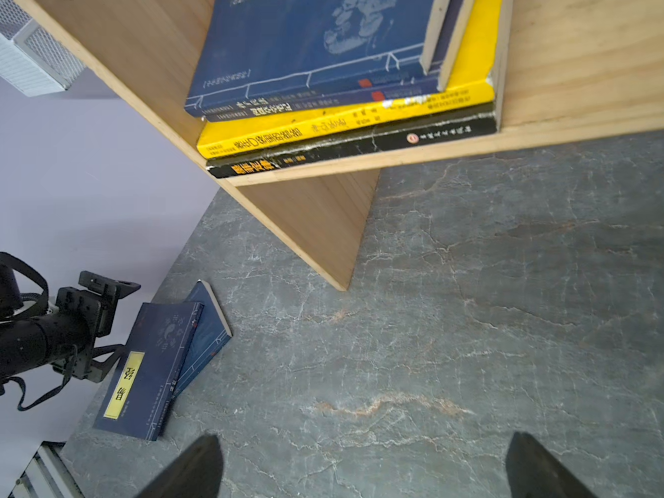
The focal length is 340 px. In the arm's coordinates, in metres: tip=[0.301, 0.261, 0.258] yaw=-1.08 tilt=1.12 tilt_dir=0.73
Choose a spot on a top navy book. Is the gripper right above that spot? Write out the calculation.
Top navy book: pixel (305, 33)
Where the gripper would land: (490, 484)
Error right in the picture ≈ -0.021 m
Error up in the picture ≈ 0.200 m
Picture right, in the arm's axes = (cos(yaw), sin(yaw)) = (cos(-1.08), sin(-1.08)) = (0.471, -0.882)
Picture up, in the arm's axes = (-sin(yaw), cos(yaw)) = (0.882, 0.471)
Move = error right × picture right + error up × picture up = -0.021 × (0.471, -0.882) + 0.200 × (0.882, 0.471) = (0.167, 0.113) m
Target = tip + move = (0.301, 0.261) + (0.167, 0.113) = (0.468, 0.374) m
Length of the move = √(0.167² + 0.113²) = 0.202 m
Lined up (within 0.02 m)? 0.202 ≥ 0.02, so no
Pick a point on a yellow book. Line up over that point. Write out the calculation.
Yellow book: pixel (229, 138)
Where the gripper would land: (490, 484)
Error right in the picture ≈ -0.101 m
Error up in the picture ≈ 0.188 m
Picture right, in the arm's axes = (cos(yaw), sin(yaw)) = (cos(-1.08), sin(-1.08)) = (0.471, -0.882)
Picture up, in the arm's axes = (-sin(yaw), cos(yaw)) = (0.882, 0.471)
Move = error right × picture right + error up × picture up = -0.101 × (0.471, -0.882) + 0.188 × (0.882, 0.471) = (0.118, 0.178) m
Target = tip + move = (0.301, 0.261) + (0.118, 0.178) = (0.419, 0.439) m
Length of the move = √(0.118² + 0.178²) = 0.214 m
Lined up before the move (within 0.02 m)? 0.214 ≥ 0.02, so no
